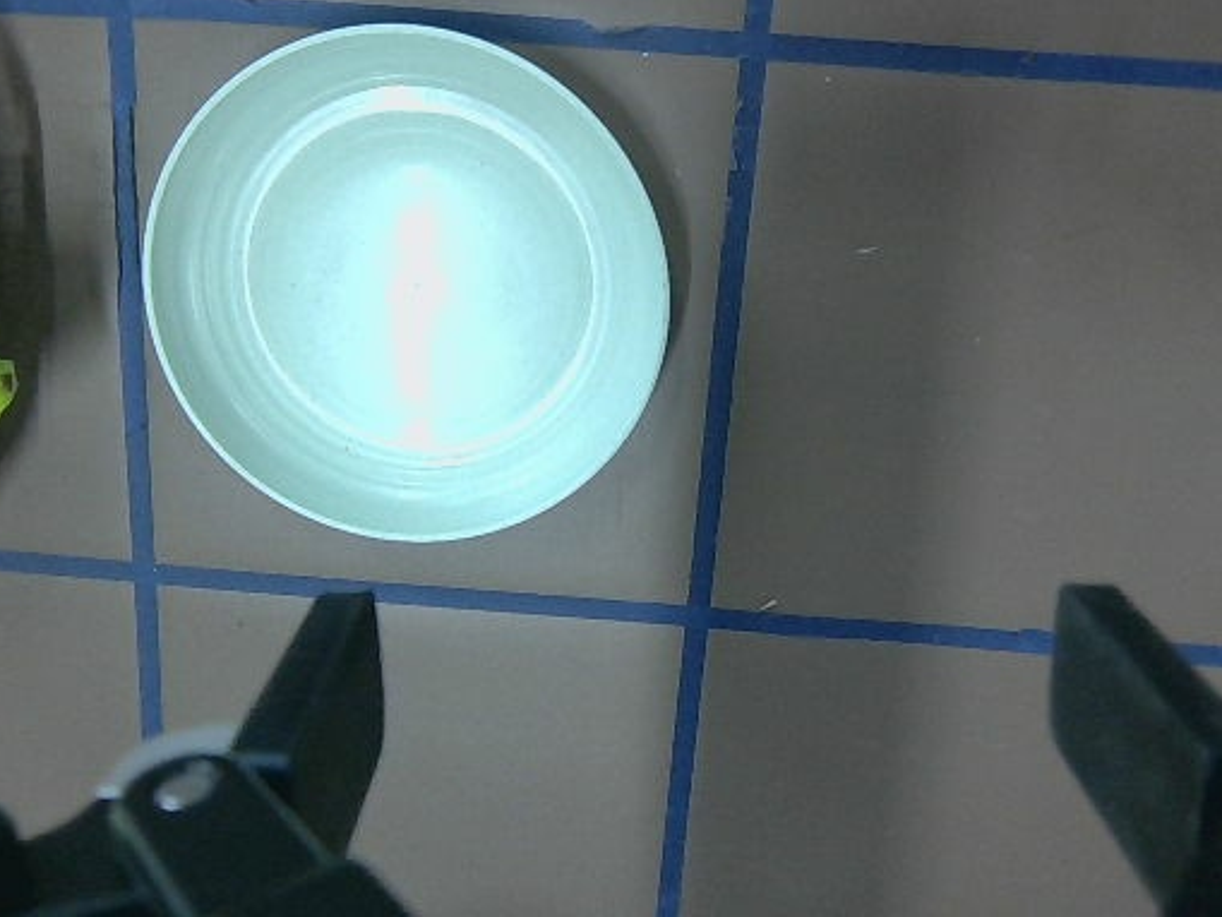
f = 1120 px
The true width of the plate is 8 inches.
